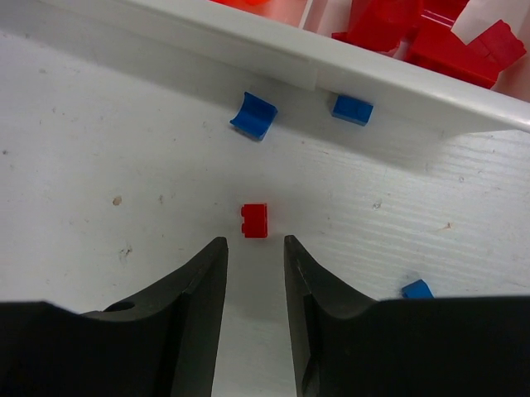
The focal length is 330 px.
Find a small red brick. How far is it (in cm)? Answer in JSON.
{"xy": [255, 220], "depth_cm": 15.5}
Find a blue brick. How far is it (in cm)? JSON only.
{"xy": [353, 109], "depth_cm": 14.1}
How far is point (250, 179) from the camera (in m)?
0.158
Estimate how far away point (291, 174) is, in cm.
15.5
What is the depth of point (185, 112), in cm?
16.1
